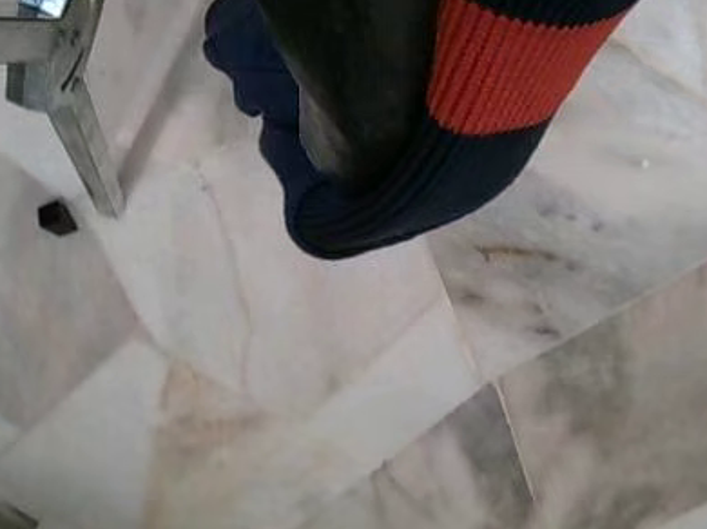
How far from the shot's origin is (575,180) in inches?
27.53

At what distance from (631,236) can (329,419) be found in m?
0.37

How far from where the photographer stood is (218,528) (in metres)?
0.85

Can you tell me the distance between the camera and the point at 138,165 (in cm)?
68.1

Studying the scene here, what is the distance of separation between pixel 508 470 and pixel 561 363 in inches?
5.76

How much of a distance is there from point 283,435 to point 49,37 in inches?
22.48

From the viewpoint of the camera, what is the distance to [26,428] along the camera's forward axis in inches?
31.65

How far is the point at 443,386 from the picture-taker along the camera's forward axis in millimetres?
782

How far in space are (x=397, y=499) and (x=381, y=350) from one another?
19.7 centimetres

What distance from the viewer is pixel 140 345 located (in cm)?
75.7

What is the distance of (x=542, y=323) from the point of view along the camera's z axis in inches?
29.85

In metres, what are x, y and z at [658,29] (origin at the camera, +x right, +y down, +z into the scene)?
(0.279, -0.215, 0.646)

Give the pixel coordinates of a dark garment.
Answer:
[510,53]

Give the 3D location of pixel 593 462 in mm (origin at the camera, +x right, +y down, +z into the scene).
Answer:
(277, 227, 830)

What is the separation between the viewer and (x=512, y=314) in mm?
752
